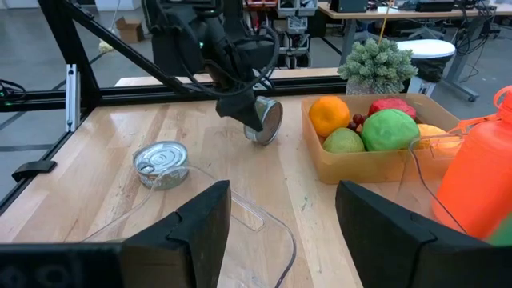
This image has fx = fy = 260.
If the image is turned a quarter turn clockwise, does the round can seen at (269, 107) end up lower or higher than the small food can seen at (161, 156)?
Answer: lower
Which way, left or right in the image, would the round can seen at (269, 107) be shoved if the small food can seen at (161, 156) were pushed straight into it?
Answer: right
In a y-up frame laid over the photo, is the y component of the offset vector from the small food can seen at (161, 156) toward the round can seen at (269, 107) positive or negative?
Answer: positive
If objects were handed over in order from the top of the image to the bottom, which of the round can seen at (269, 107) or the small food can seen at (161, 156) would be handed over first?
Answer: the round can
